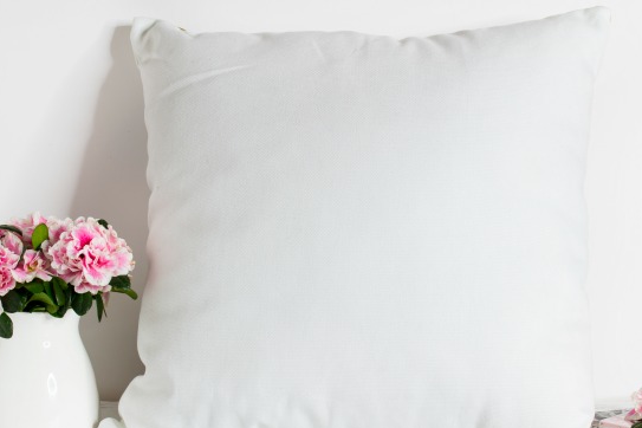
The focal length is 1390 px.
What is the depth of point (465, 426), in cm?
125.3
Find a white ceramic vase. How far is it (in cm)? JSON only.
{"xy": [32, 387], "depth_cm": 131.1}
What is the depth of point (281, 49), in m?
1.346
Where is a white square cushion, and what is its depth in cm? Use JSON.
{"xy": [367, 245], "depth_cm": 125.7}
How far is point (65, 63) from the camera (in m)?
1.491
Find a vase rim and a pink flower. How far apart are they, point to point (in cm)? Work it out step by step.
Vase rim: pixel (44, 316), depth ≈ 132.0 cm
Pink flower: pixel (90, 255), depth ≈ 129.8 cm
Gap across the image ≈ 7.5 cm
Depth gap = 132.0 − 129.8 = 2.2 cm
Total distance = √(gap across the image² + depth gap²) = √(7.5² + 2.2²) = 7.8 cm
